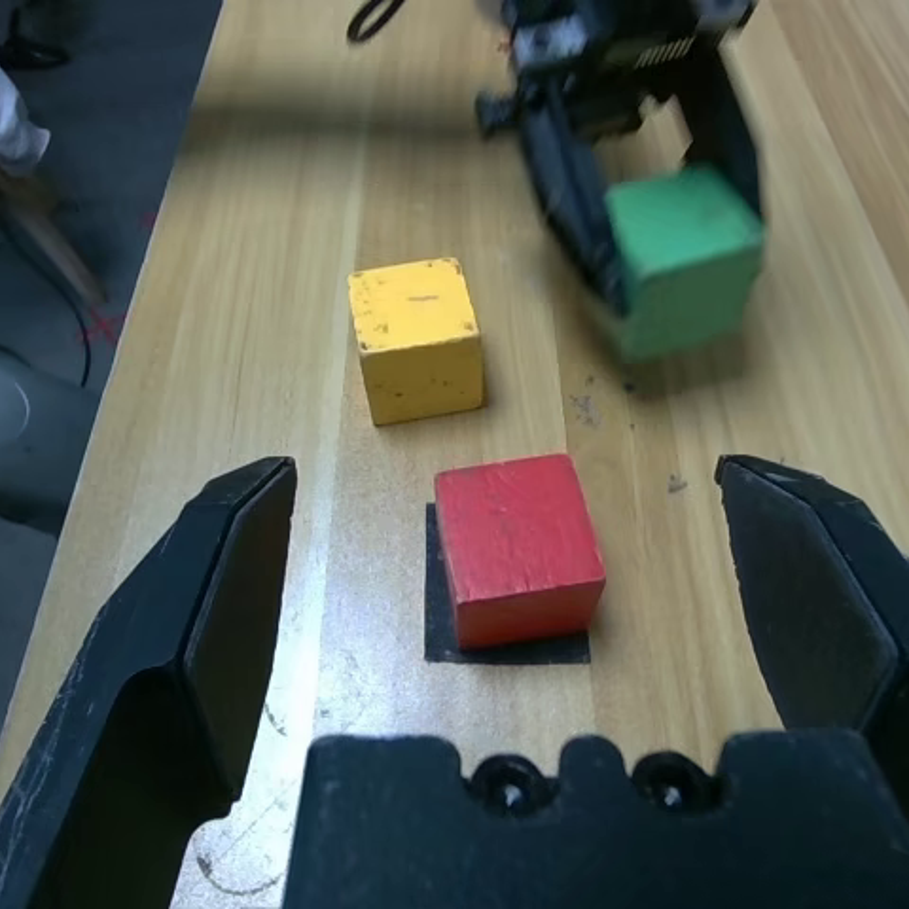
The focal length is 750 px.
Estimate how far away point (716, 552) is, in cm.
23.5
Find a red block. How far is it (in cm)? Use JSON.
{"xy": [516, 548], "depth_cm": 19.6}
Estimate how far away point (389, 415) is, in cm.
26.3
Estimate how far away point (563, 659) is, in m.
0.219
